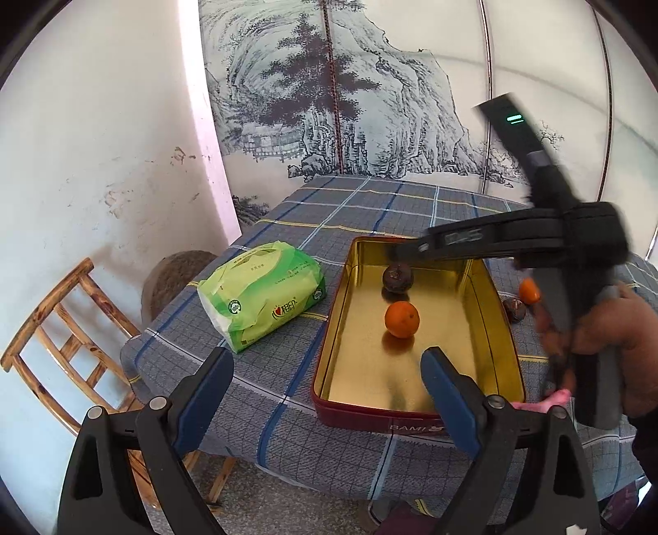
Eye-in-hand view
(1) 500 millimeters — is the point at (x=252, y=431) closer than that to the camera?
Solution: Yes.
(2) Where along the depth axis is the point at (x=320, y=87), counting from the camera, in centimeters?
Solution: 63.4 centimeters.
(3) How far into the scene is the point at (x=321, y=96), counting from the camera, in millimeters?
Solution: 654 millimeters.
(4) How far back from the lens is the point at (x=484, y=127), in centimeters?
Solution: 57.2 centimeters.
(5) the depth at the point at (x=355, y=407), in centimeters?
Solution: 15.9 centimeters.
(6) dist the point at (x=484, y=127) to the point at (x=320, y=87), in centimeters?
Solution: 53.3 centimeters.
